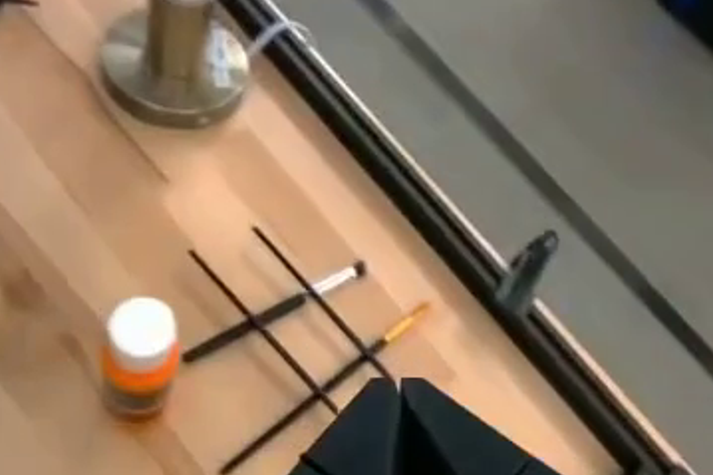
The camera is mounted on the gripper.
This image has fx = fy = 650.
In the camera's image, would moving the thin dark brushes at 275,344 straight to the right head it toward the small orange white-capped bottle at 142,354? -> No.
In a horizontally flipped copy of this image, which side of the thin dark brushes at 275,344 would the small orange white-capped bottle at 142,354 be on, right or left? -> Right.
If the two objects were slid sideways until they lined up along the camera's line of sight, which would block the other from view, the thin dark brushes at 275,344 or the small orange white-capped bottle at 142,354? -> The small orange white-capped bottle.
